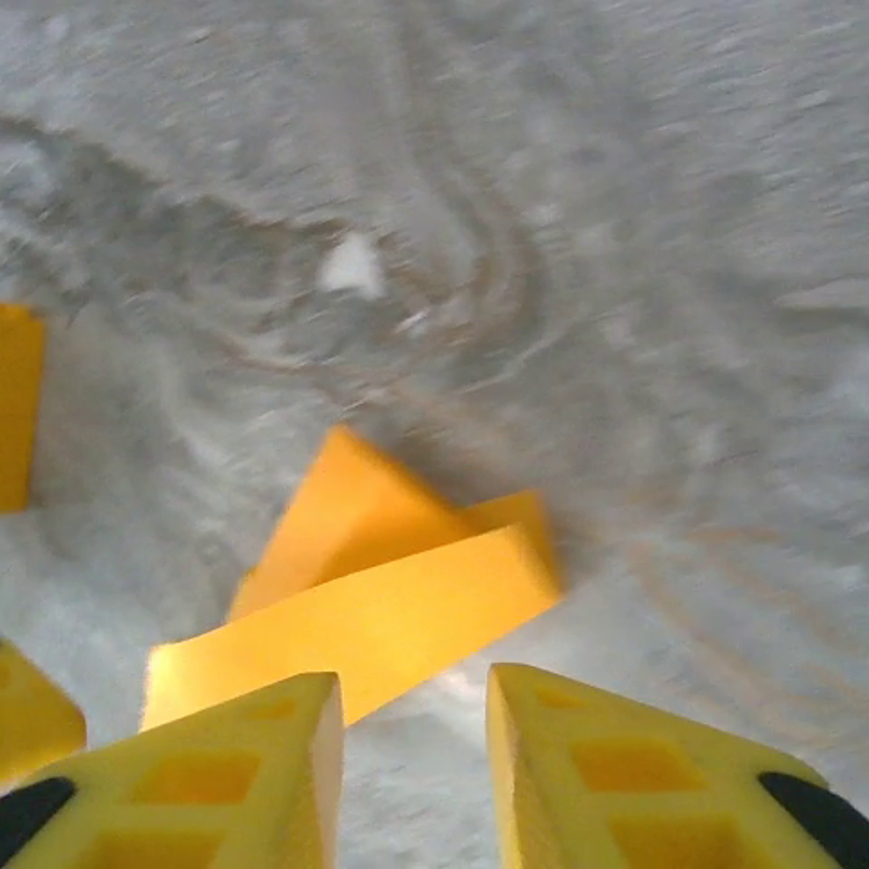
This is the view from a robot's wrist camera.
1. What's the along-axis gap between the gripper tips and the orange block at (359,515)? A rough figure will do.
8 cm
2. In order to align with the orange block at (359,515), should the arm translate left or right?
left
